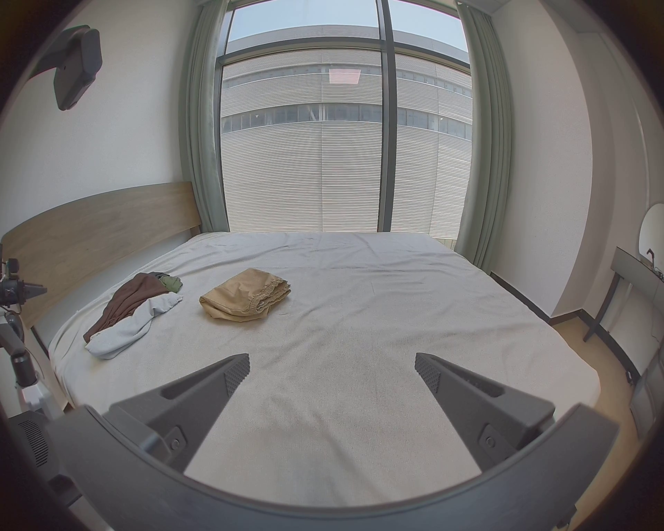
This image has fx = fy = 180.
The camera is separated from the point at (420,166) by 123 cm.
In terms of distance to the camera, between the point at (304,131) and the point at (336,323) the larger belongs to the point at (304,131).
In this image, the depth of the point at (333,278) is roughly 69 cm.
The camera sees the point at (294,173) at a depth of 136 cm.
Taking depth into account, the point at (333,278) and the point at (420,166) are 122 cm apart.
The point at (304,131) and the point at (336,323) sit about 147 cm from each other.
